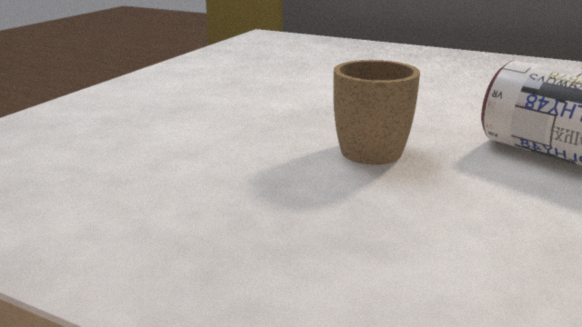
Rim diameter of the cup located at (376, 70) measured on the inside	5.5 cm
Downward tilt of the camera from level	25 degrees
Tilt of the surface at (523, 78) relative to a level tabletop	35 degrees
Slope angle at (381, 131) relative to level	83 degrees
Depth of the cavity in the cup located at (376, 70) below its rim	6.4 cm
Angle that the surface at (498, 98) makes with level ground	70 degrees
